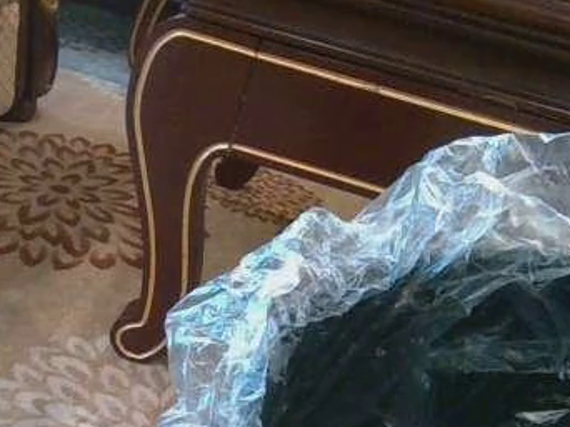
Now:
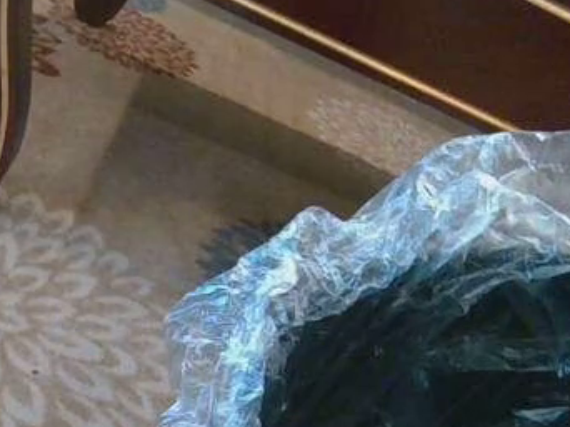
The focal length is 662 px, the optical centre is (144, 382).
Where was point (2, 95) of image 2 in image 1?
[182, 274]
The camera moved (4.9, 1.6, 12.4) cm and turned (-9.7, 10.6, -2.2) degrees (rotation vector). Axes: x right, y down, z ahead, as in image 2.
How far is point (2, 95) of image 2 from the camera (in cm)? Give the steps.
Same point in image 1: (182, 274)
Lens distortion: small
Without the rotation = (182, 274) rotated by (9.7, -10.6, 2.2) degrees = (64, 152)
Shift in x = 64 - 2 = 62 px
Pixels from centre = 64 - 144 = -80 px
Depth = (focal length × move right - pixels from centre × move ahead) / shift = (662 × 4.9 - (-80) × 12.4) / 62 = (3243.8 - (-992)) / 62 = 4235.8 / 62 = 68.3 cm
